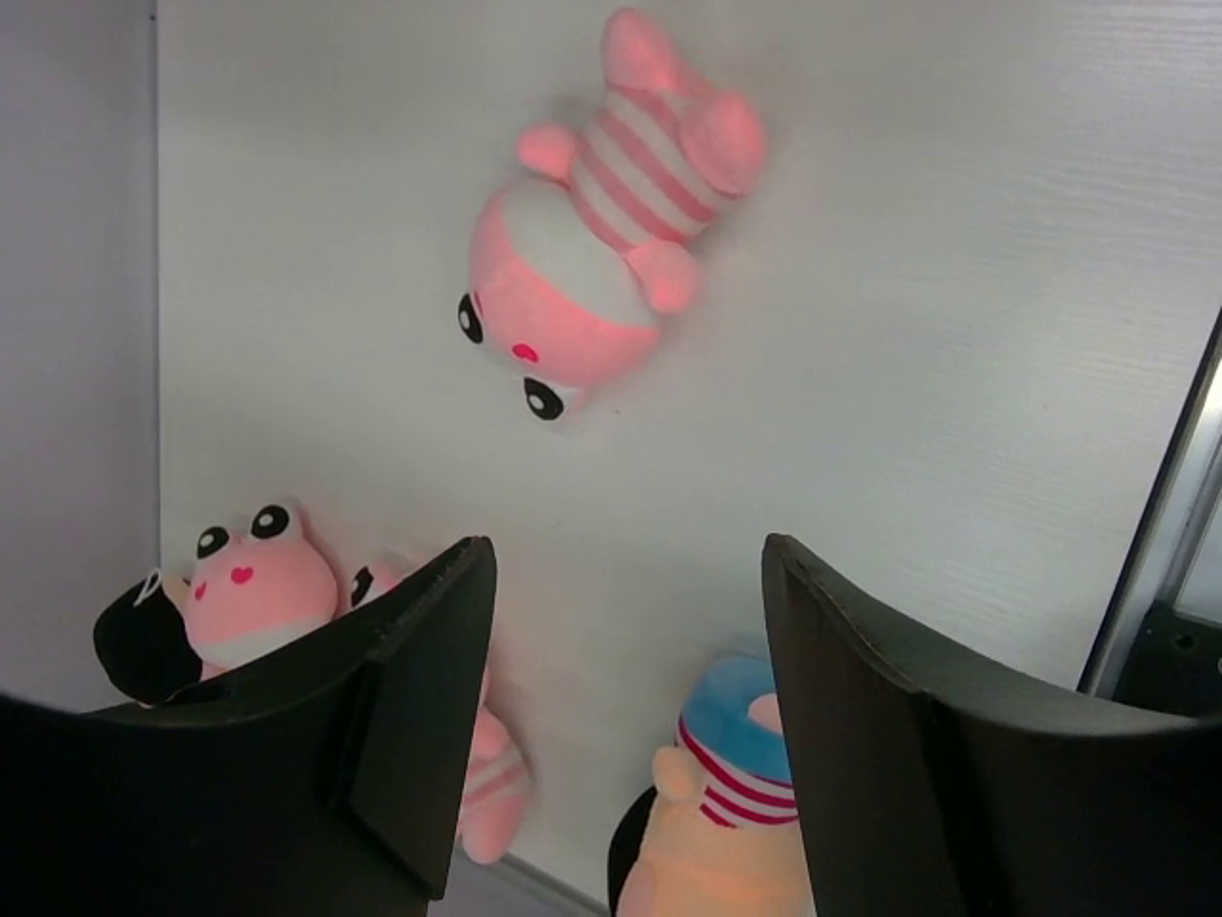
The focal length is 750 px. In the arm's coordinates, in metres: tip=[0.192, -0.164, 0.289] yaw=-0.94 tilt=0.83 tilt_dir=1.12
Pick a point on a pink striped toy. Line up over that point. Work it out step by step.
Pink striped toy: pixel (583, 287)
Spot straight below the gripper: (867, 420)
Error right in the picture ≈ -0.122 m
Error up in the picture ≈ 0.067 m
Picture right, in the arm's axes = (cos(yaw), sin(yaw)) = (cos(-0.94), sin(-0.94)) = (0.590, -0.808)
Picture up, in the arm's axes = (-sin(yaw), cos(yaw)) = (0.808, 0.590)
Move = error right × picture right + error up × picture up = -0.122 × (0.590, -0.808) + 0.067 × (0.808, 0.590) = (-0.018, 0.138) m
Goal = tip + move = (0.192, -0.164) + (-0.018, 0.138) = (0.174, -0.026) m
Distance to move = √((-0.018)² + 0.138²) = 0.139 m
Lined up already (within 0.02 m)? 0.139 ≥ 0.02, so no
